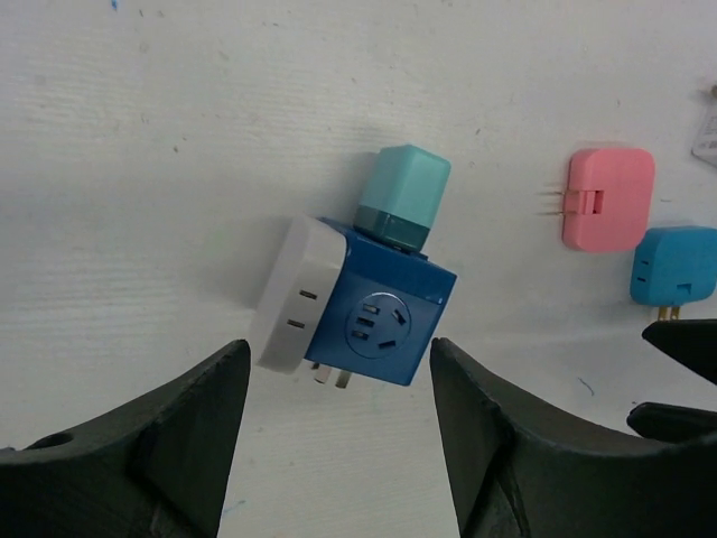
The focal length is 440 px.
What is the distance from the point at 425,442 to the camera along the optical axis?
29.1 cm

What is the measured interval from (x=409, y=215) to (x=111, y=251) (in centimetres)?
14.4

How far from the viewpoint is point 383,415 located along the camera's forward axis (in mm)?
277

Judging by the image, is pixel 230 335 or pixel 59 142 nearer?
pixel 59 142

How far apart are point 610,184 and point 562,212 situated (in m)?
0.031

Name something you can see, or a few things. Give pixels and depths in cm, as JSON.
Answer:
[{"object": "cyan plug", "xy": [672, 265], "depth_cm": 29.9}, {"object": "white adapter", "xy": [294, 294], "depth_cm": 16.8}, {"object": "teal plug", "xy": [406, 193], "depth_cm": 19.4}, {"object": "blue cube socket", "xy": [387, 308], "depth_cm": 19.3}, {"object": "white counter", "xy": [134, 135], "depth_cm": 20.0}]

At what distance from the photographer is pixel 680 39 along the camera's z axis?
0.906 ft

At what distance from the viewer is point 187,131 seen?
0.206 metres

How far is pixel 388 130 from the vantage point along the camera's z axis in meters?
0.235

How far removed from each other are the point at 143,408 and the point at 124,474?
0.023 metres

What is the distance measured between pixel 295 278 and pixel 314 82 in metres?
0.110

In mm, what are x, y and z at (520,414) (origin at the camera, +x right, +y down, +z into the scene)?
(30, 27, 84)

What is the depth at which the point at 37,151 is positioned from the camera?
191mm

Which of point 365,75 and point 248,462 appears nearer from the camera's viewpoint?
point 365,75

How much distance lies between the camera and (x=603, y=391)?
0.330m

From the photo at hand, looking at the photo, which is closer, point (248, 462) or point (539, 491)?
point (539, 491)

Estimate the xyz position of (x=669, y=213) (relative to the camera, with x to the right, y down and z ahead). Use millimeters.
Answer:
(217, -42, 308)

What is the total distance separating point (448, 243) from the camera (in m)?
0.262
